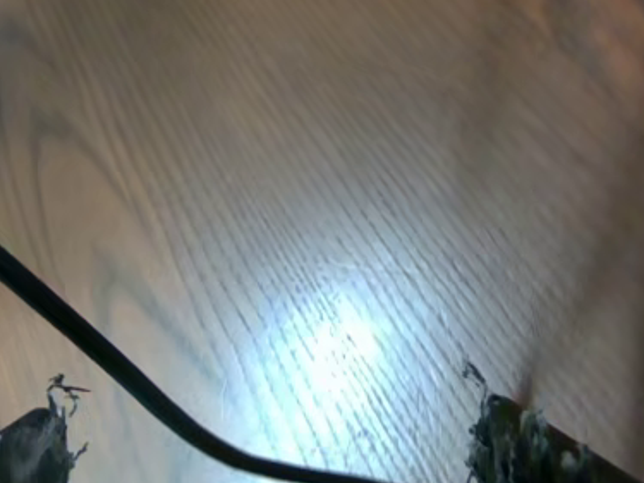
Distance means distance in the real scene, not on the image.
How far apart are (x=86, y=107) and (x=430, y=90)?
0.647 ft

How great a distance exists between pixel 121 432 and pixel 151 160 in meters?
0.143

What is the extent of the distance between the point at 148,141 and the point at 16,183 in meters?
0.123

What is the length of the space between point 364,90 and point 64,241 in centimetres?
19.8

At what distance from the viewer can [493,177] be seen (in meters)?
0.193

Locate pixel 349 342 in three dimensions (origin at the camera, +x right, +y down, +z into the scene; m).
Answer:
(0.010, 0.039, 0.217)

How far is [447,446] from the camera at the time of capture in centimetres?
19.7

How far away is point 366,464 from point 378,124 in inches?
5.05

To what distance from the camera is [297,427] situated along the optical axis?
22.7 cm

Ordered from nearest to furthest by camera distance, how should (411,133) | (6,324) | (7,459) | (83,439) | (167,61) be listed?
(7,459), (411,133), (167,61), (83,439), (6,324)

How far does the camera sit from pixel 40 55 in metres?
0.325

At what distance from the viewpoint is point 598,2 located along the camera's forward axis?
0.591ft

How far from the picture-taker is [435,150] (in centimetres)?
20.3

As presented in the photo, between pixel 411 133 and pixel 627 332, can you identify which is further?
pixel 411 133

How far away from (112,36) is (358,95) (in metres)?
0.156

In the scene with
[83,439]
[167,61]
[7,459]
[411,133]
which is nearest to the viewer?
[7,459]

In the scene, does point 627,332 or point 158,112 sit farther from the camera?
point 158,112

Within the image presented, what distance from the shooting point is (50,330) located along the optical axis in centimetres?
31.4

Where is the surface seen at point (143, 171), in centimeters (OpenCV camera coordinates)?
(-9.2, -3.6, 27.7)

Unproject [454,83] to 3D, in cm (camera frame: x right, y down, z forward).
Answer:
(4.5, -5.4, 20.1)

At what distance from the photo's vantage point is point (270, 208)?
238 mm

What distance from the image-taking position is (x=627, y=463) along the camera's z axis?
0.172m

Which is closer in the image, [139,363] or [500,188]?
[500,188]
